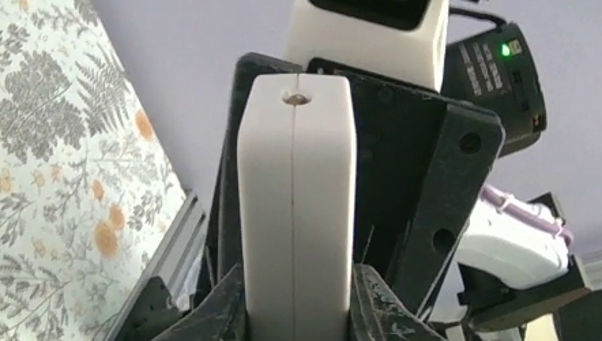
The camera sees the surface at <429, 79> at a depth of 8.4 inches.
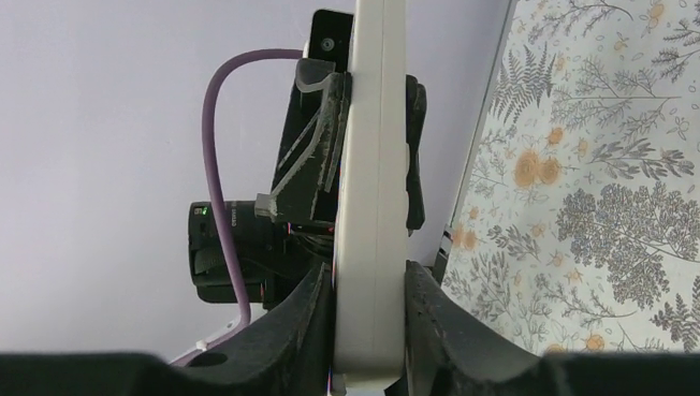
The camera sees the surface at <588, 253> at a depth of 16.9 inches.
